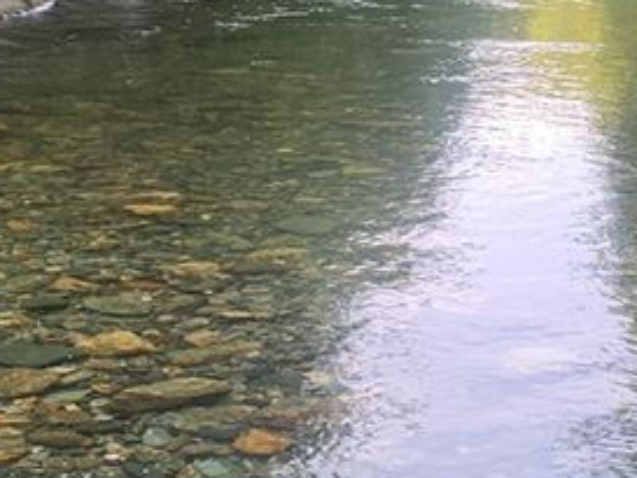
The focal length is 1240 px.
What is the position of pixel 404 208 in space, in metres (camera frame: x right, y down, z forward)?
(0.36, -0.12, 5.08)

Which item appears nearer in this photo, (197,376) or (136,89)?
(197,376)

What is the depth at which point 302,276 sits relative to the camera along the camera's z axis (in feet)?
14.0

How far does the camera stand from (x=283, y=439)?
3093 mm

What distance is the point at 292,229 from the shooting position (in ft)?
15.7

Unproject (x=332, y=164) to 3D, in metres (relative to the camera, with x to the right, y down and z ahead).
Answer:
(0.07, -0.35, 5.82)

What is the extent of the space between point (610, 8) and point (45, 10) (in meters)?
5.28

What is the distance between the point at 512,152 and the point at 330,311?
8.04ft

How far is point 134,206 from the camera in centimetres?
505

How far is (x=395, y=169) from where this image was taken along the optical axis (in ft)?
18.8

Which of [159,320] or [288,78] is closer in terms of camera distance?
[159,320]

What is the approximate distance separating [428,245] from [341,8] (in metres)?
7.06

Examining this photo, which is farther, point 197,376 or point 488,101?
point 488,101

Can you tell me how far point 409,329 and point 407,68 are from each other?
484 centimetres

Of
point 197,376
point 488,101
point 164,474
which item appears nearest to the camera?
point 164,474

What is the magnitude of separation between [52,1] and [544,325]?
8001mm

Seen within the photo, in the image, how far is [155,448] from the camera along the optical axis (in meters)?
3.03

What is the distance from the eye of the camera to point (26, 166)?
5634mm

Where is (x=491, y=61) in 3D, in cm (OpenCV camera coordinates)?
(124, -127, 883)

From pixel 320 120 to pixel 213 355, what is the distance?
131 inches

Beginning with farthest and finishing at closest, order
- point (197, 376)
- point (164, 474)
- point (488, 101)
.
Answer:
point (488, 101) → point (197, 376) → point (164, 474)

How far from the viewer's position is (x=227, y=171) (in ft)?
18.5

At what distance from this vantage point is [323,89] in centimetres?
760
